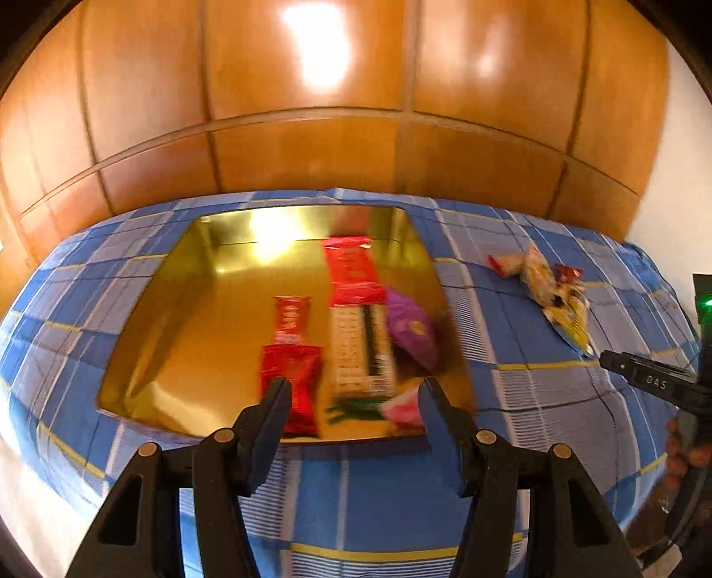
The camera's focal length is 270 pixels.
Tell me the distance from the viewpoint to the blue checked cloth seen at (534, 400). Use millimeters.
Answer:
about 203 millimeters
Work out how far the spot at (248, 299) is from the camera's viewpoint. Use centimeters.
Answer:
about 27.9 centimeters
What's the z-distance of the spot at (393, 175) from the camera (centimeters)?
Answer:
about 49.3 centimeters
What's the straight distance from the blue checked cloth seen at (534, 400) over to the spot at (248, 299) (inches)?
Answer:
about 12.0 inches
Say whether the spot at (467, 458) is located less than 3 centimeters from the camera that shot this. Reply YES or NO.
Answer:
NO
